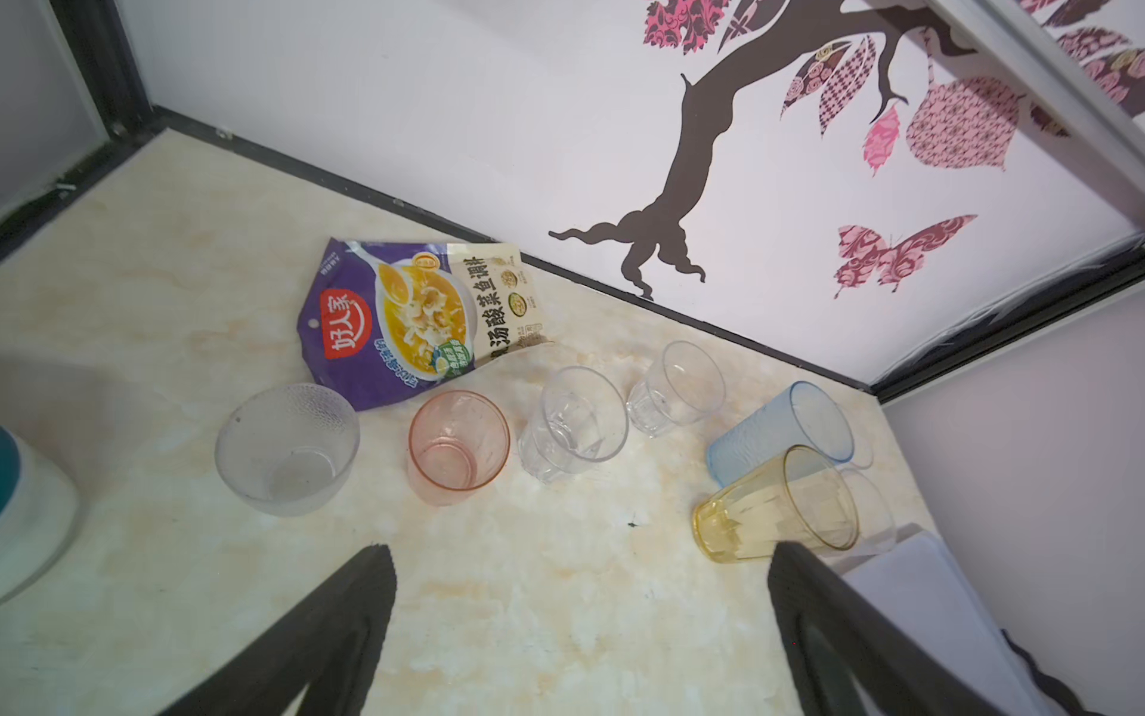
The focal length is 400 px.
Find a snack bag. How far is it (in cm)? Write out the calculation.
Pixel: (411, 314)
Opposite edges: (300, 337), (527, 277)
Apparent size = sqrt((527 - 300)^2 + (337 - 277)^2) = 235 px
Physical size ≈ 22.9 cm
Depth = focal length * physical size / apparent size = 400 * 22.9 / 235 = 39.0 cm
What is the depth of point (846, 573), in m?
0.50
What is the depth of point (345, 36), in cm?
38.9
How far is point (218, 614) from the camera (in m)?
0.25
